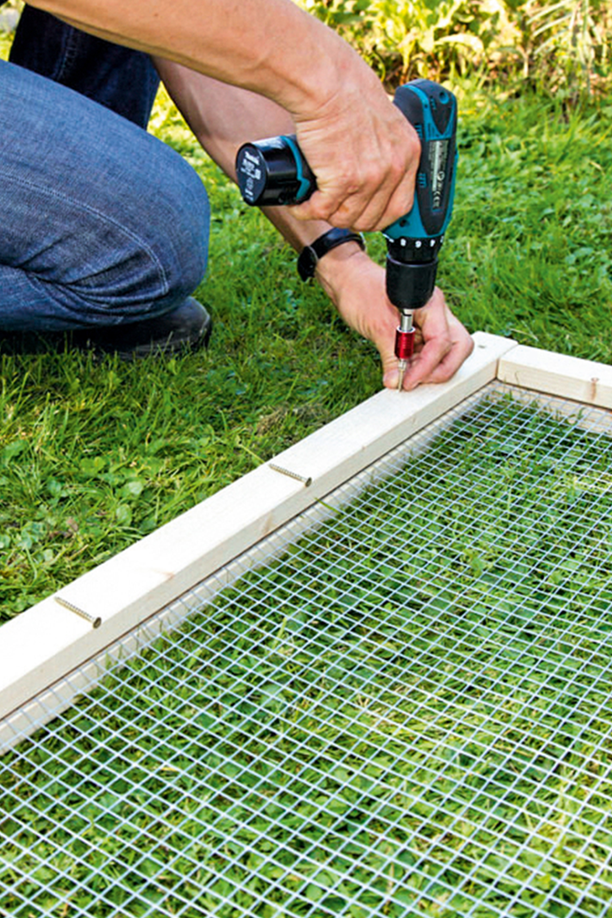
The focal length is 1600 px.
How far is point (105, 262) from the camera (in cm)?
154.8
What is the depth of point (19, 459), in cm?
151.1
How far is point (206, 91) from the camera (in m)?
1.600
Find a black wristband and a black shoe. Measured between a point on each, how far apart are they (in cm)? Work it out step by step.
Black wristband: at (323, 248), depth ≈ 158.5 cm
Black shoe: at (151, 333), depth ≈ 166.4 cm
Difference across the image ≈ 19.5 cm
Depth difference = 166.4 − 158.5 = 7.9 cm
Total distance = √(difference across the image² + depth difference²) = √(19.5² + 7.9²) = 21.0 cm
